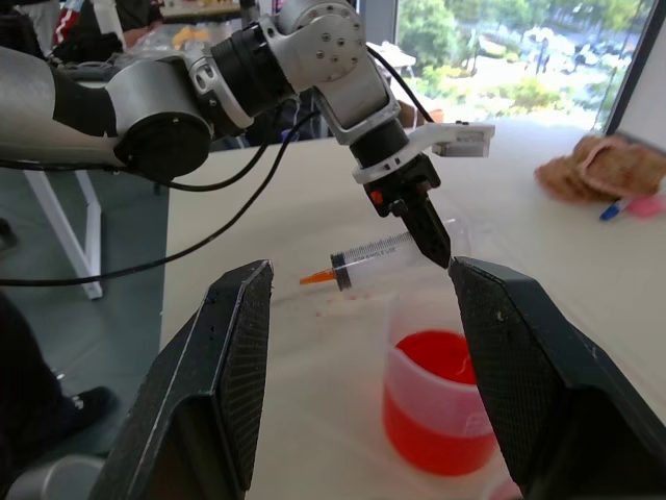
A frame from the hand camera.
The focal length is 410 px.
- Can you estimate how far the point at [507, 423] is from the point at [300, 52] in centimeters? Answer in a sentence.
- It's about 27.2 cm.
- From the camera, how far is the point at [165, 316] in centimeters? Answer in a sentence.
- Its depth is about 39.2 cm.
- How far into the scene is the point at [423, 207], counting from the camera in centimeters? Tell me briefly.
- Looks like 34.2 cm.
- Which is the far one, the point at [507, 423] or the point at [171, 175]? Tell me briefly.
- The point at [171, 175].
